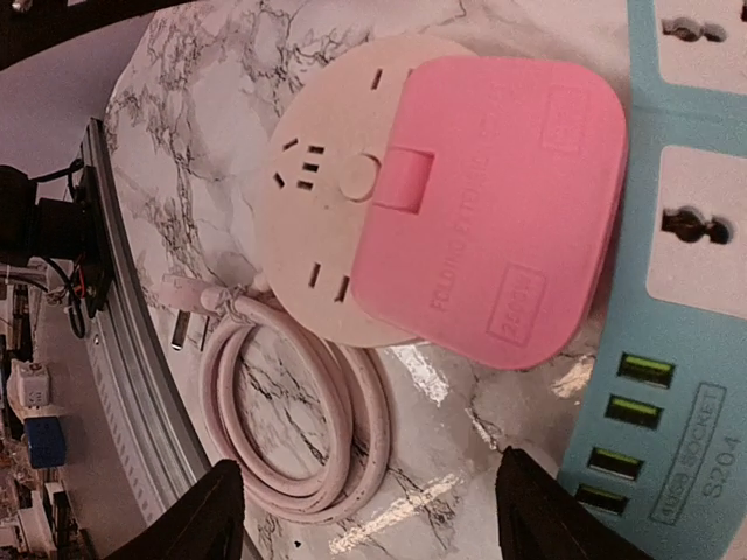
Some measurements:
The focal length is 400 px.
Operator: Suppose someone exchanges the positions of the pink adaptor and the blue power strip; where would the pink adaptor sit relative to the blue power strip in the photo, right or left?
Robot: Right
Operator: Suppose a sheet of paper hides the photo's right half. Would most of the pink adaptor be hidden?
Robot: Yes
Operator: Reading the camera's view from left to right, is the gripper reached before the blue power strip?
Robot: Yes
Operator: In image coordinates where y increases downward, which object has the bigger y value: the pink adaptor or the blue power strip?
Robot: The blue power strip
